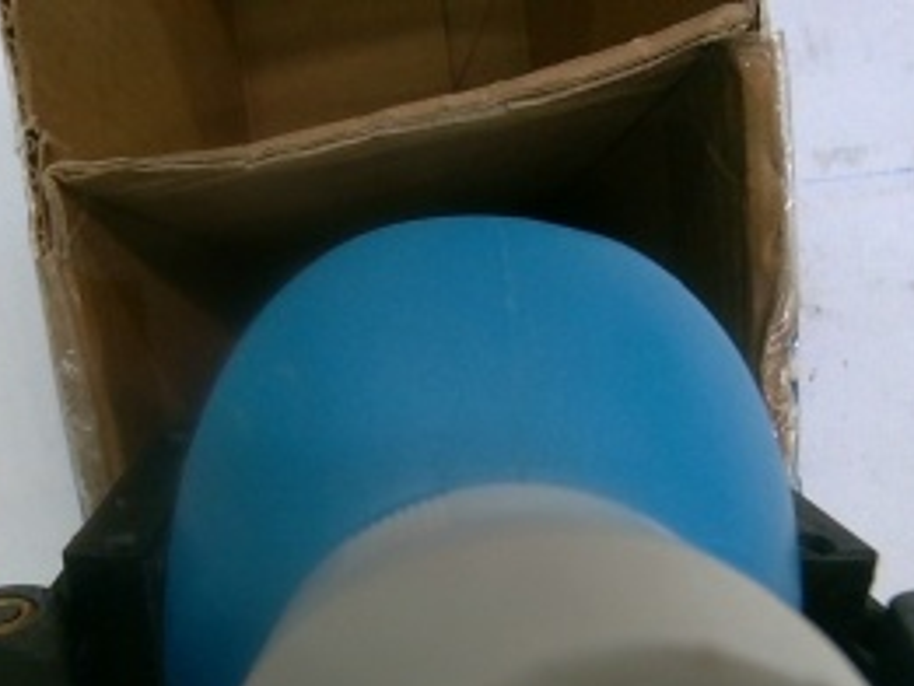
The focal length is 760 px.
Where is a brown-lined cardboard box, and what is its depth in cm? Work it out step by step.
Pixel: (513, 131)
Endpoints: (40, 251), (782, 179)
Apparent size = sqrt((782 - 40)^2 + (251 - 179)^2) = 745 px
True size ≈ 9.9 cm
Distance from the camera = focal length * true size / apparent size = 760 * 9.9 / 745 = 10.1 cm
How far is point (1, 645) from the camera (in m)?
0.075
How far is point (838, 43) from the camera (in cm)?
24.5
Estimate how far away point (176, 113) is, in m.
0.175
